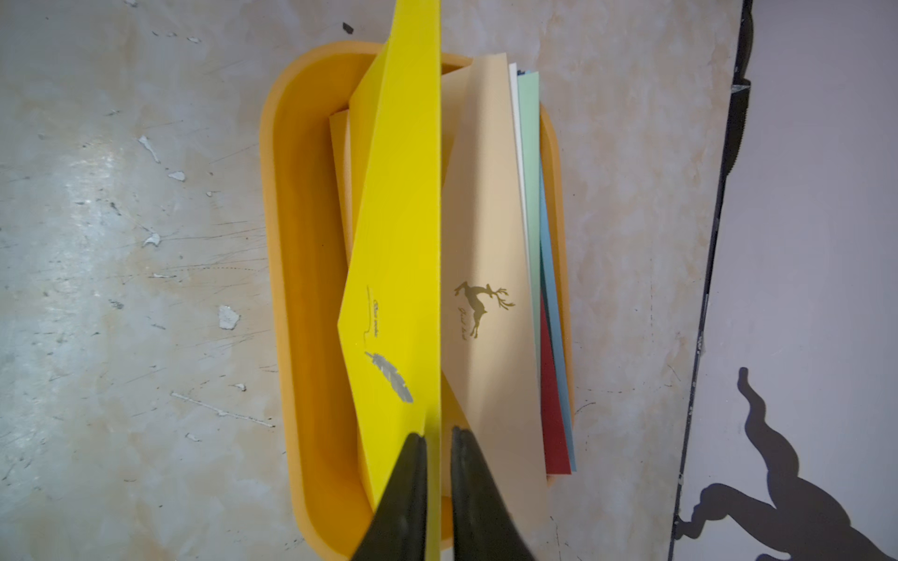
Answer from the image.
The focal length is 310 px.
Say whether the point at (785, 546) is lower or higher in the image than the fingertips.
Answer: lower
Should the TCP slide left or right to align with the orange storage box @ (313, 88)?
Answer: left
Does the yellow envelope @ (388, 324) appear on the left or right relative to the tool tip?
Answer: left
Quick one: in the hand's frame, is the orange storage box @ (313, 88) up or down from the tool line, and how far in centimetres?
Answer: up: 9.3 cm
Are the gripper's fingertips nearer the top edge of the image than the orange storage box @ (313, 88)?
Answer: no
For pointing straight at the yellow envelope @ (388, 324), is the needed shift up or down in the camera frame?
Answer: up
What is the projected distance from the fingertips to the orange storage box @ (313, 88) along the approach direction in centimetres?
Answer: approx. 11.7 cm
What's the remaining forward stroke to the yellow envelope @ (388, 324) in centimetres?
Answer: approx. 3.6 cm
